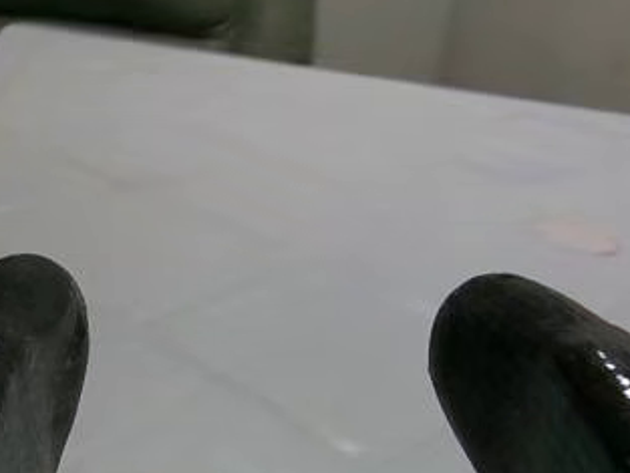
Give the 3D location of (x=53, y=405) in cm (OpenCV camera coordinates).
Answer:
(-2.8, 1.8, 8.6)

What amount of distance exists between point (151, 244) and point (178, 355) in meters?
0.10

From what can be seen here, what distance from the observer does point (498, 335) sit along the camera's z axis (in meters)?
0.09

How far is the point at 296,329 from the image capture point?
34.0 centimetres

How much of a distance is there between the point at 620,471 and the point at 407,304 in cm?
31.4

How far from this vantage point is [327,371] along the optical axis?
1.035 feet

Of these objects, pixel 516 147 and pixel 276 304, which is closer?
pixel 276 304

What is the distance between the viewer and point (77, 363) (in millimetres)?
99

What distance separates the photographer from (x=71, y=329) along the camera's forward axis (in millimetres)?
94

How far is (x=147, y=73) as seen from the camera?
75.6 centimetres

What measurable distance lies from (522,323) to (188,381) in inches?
8.42

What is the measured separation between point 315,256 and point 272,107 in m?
0.35

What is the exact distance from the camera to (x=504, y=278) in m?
0.10

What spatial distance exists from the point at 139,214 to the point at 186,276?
0.231ft

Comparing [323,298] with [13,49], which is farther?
[13,49]

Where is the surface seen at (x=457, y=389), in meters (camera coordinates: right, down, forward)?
(0.017, 0.018, 0.102)

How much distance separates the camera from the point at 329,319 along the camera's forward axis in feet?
1.16

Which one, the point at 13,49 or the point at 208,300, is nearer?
the point at 208,300

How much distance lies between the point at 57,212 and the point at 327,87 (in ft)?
1.46

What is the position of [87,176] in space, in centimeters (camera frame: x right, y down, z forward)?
(-12.8, -3.4, 45.1)

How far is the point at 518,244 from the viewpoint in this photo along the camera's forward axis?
485mm
